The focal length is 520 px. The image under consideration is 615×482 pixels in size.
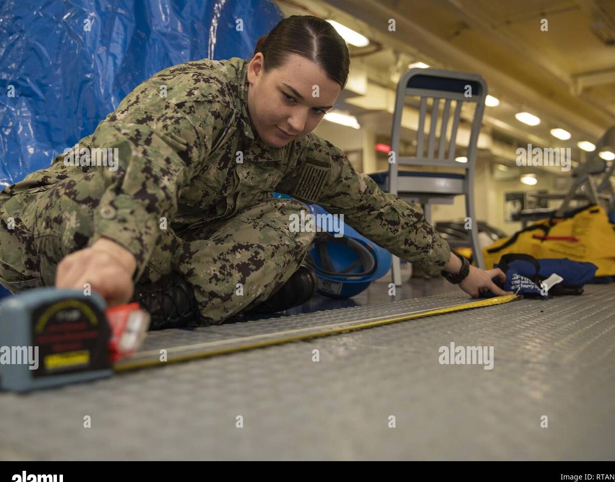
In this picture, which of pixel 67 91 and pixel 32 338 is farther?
pixel 67 91

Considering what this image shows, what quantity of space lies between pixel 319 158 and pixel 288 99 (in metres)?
0.33

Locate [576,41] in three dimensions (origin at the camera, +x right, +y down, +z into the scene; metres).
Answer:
(3.63, -2.69, 6.95)

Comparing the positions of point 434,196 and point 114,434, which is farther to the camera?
point 434,196

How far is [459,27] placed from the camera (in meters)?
6.40

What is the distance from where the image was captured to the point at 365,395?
69cm

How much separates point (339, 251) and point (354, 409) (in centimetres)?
170

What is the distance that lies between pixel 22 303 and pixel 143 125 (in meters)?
0.44

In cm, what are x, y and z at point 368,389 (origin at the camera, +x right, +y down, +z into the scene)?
(8, 21, 72)

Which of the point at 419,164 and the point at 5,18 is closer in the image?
the point at 5,18

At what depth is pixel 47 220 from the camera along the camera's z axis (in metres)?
1.19

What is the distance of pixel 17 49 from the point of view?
2200 millimetres

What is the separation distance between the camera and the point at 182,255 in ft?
4.27

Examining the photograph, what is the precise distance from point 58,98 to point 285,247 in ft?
4.55

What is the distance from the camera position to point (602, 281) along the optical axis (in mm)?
3011

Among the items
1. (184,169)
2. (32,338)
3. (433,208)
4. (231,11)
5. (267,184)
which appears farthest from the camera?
(433,208)

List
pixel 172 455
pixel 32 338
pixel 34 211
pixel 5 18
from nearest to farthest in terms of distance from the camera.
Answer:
pixel 172 455 < pixel 32 338 < pixel 34 211 < pixel 5 18

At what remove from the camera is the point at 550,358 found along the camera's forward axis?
0.92 metres

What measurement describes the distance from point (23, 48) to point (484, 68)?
5907 mm

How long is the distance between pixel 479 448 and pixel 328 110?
110cm

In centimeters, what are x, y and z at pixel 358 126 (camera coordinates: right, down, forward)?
(92, -204, 930)

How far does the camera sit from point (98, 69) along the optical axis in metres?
2.21

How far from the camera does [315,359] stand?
0.89 metres
